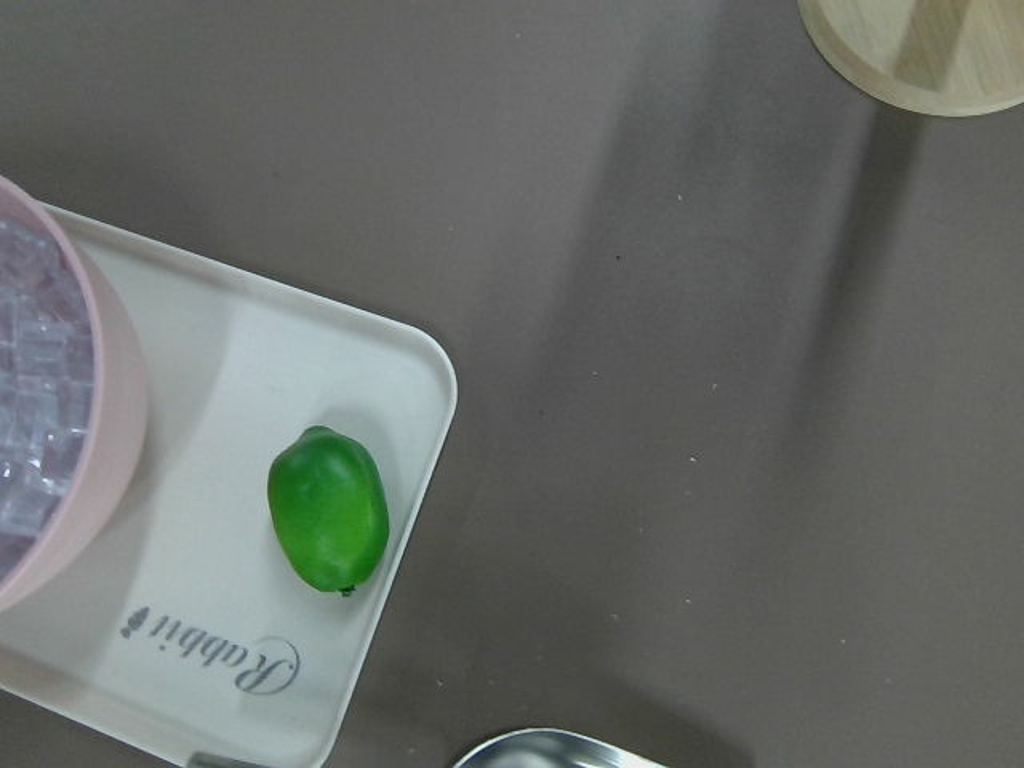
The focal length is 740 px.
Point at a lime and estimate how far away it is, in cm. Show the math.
Location: (327, 506)
Endpoints: (310, 428), (348, 593)
Apparent size = √((348 − 310)² + (593 − 428)²) = 169 px
Actual size ≈ 7.5 cm
Distance = focal length × actual size ÷ apparent size = 740 × 7.5 ÷ 169 = 32.8 cm
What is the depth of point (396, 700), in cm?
34.0
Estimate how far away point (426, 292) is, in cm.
37.3
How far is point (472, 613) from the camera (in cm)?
34.4
